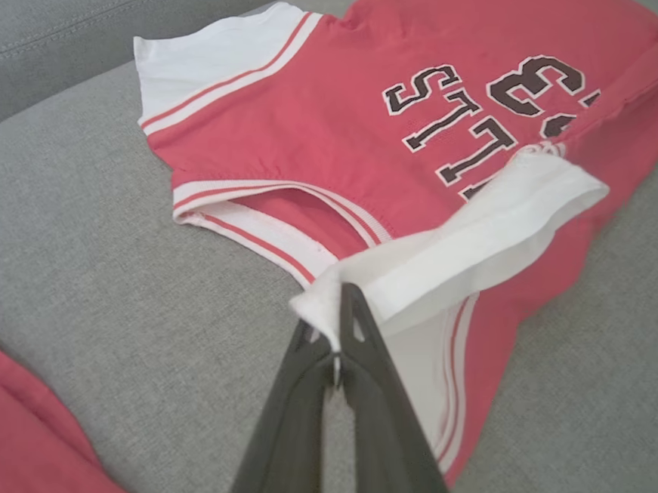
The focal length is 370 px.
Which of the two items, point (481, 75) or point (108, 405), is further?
point (481, 75)

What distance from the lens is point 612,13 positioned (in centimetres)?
30.8

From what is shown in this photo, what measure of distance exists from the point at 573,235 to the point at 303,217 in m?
0.151

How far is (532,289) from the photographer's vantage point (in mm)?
189

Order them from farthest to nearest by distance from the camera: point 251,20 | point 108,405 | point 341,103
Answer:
1. point 251,20
2. point 341,103
3. point 108,405

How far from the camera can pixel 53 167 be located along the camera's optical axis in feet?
0.740

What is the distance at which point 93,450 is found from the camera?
15.3cm

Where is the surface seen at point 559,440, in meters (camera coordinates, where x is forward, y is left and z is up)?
(0.168, -0.111, -0.093)

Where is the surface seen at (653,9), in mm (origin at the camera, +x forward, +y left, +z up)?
(335, -307, 225)

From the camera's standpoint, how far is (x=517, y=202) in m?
0.120

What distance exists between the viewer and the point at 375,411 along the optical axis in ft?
0.217

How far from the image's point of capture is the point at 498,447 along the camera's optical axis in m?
0.164

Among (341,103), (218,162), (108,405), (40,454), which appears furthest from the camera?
(341,103)

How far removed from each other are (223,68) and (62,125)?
11.4cm

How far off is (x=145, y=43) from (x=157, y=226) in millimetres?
178

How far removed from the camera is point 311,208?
20.5cm

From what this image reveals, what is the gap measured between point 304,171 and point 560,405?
0.182 metres

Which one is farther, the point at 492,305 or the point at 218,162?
the point at 218,162

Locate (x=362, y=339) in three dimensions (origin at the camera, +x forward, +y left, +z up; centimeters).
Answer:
(8.2, -0.8, -2.1)

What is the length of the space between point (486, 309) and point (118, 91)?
279 mm

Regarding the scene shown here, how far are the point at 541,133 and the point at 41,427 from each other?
30.4 cm

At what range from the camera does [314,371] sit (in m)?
0.074

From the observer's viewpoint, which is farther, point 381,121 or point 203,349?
point 381,121
